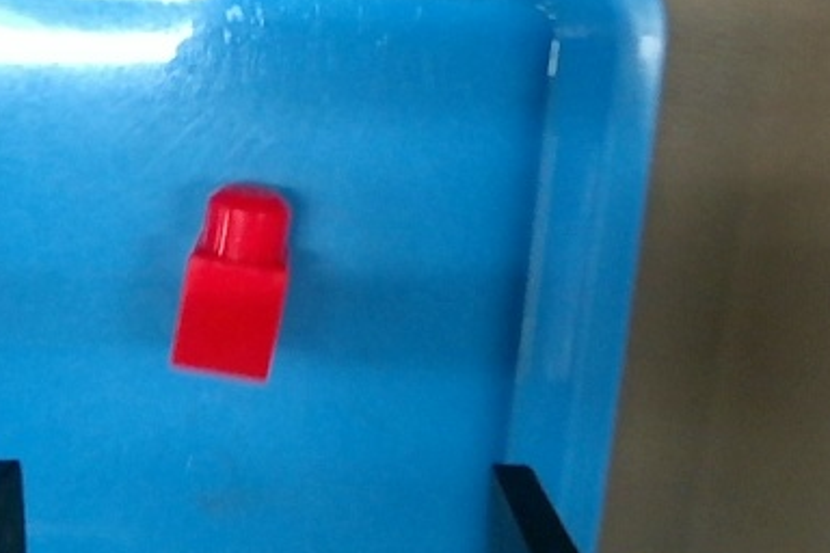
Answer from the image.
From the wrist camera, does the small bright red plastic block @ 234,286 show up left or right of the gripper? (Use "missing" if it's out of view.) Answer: Left
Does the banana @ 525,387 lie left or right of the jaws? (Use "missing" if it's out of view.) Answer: missing
